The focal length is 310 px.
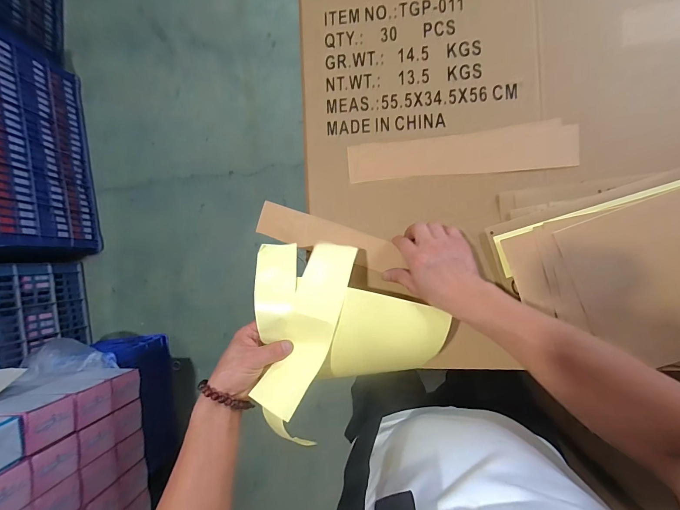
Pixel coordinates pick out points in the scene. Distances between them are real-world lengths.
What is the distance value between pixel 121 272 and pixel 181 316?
34.4 centimetres

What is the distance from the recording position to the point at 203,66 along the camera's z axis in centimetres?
137.5

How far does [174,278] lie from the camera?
1.358 m

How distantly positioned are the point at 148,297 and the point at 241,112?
902mm

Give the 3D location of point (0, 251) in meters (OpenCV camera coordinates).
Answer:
(-1.162, -0.013, 1.066)

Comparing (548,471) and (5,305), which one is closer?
(548,471)

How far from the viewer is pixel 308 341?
0.395 meters

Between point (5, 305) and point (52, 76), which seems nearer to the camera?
point (5, 305)

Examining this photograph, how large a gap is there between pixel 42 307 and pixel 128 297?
0.295 meters

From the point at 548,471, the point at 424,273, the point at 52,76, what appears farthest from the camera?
the point at 52,76

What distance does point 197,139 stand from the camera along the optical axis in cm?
132.5

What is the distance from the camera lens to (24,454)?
28.15 inches

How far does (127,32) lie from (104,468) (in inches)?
70.00

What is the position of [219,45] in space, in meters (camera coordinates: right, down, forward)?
(-0.535, -0.931, 1.384)

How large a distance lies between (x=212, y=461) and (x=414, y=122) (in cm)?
50.1

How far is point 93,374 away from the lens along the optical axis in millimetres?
1053

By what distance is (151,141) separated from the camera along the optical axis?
4.473ft

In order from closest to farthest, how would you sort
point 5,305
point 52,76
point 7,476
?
point 7,476, point 5,305, point 52,76

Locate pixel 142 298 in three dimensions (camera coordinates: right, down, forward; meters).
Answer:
(-0.877, 0.192, 1.380)

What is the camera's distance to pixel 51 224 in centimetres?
122.5

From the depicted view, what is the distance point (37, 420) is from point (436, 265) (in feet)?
3.272

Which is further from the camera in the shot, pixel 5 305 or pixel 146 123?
pixel 146 123

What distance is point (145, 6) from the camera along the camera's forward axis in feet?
4.721
